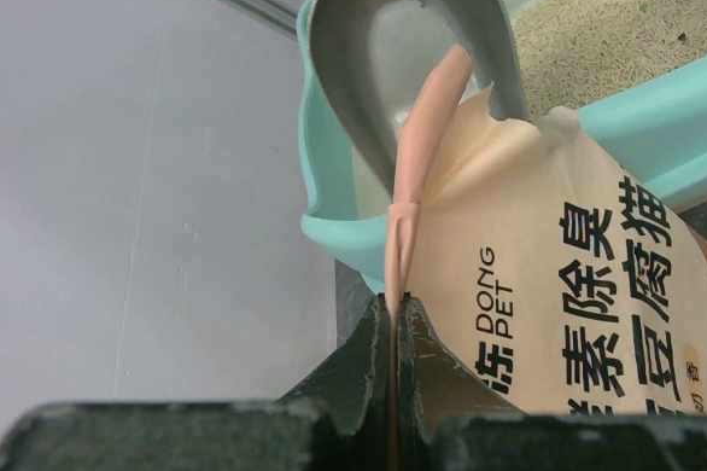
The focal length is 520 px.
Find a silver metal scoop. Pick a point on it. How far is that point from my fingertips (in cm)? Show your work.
Where the fingertips would meet: at (396, 309), depth ≈ 14.9 cm
Silver metal scoop: at (407, 4), depth ≈ 20.6 cm
Ahead = object depth − fingertip depth = 20.6 − 14.9 = 5.7 cm
Right of the fingertips ≈ 0.3 cm
Down from the fingertips ≈ -11.4 cm
Straight-line distance = √(ahead² + right² + down²) = √(5.7² + 0.3² + (-11.4)²) = 12.7 cm
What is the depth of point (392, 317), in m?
0.128
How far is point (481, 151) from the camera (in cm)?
18.2
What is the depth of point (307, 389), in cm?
8.7
